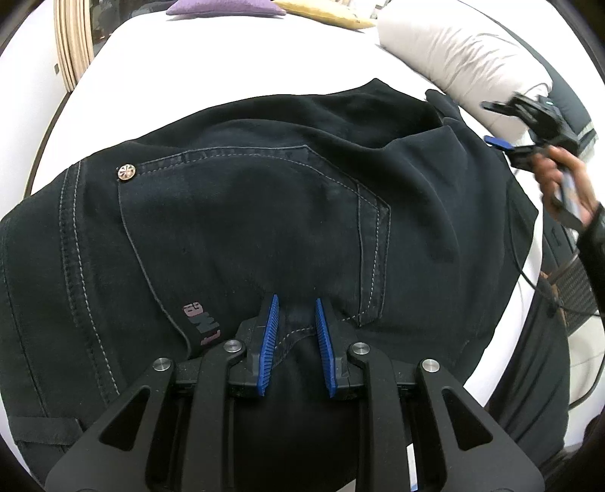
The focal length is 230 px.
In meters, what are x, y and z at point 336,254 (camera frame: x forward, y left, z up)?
(0.134, -0.023, -0.003)

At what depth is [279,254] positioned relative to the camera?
0.12m

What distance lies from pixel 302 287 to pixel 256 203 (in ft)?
0.17

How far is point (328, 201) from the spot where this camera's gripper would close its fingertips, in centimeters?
6.8

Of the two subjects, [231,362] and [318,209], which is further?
[318,209]

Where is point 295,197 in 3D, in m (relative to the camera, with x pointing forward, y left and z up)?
(0.137, 0.001, 0.031)

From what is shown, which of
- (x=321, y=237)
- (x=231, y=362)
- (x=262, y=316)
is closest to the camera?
(x=231, y=362)

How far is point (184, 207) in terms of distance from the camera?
0.12 meters

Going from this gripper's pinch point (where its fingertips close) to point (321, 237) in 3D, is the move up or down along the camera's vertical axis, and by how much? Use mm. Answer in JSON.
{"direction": "up", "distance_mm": 41}

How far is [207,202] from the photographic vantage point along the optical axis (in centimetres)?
12.1

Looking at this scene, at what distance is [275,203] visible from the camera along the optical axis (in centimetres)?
13.2

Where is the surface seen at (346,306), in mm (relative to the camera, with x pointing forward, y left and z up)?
(131, -28, -34)

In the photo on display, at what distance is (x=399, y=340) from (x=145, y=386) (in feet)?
0.47

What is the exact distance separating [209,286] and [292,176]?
0.08m

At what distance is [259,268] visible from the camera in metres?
0.12

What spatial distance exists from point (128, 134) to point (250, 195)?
0.16m

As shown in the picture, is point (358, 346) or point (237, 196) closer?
point (358, 346)

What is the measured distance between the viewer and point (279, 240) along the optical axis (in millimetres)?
126

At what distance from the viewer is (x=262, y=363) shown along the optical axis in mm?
73

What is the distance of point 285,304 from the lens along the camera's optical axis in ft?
0.40

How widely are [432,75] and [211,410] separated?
637mm

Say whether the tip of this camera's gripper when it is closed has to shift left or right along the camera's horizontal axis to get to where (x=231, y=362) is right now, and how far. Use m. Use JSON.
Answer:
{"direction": "left", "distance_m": 0.022}

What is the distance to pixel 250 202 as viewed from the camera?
12.7 centimetres

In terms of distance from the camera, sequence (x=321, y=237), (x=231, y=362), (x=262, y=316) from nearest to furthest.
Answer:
(x=231, y=362)
(x=262, y=316)
(x=321, y=237)

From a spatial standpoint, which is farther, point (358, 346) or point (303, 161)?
point (303, 161)

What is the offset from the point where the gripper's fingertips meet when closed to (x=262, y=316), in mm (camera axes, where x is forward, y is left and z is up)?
(-34, 15, 6)

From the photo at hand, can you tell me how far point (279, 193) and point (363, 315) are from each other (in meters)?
0.09
